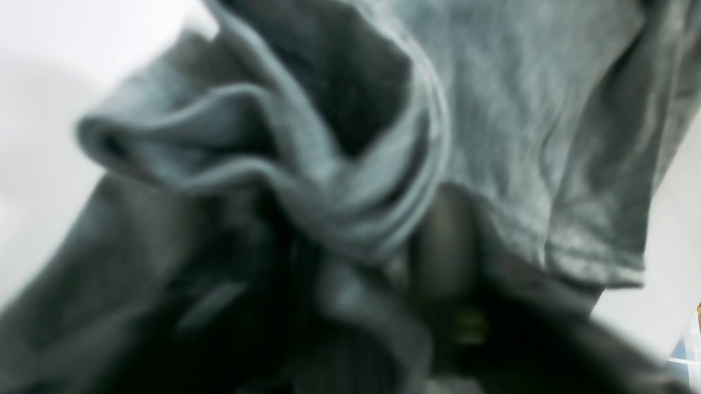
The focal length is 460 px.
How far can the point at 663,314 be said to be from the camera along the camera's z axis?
23.2 cm

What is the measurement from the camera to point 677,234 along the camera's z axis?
0.24 metres

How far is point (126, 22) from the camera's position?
7.40 inches

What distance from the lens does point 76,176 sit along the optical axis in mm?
178

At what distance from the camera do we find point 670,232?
0.793 feet

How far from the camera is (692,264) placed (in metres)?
0.24

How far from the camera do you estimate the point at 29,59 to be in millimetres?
180

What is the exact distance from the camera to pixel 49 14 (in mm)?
183
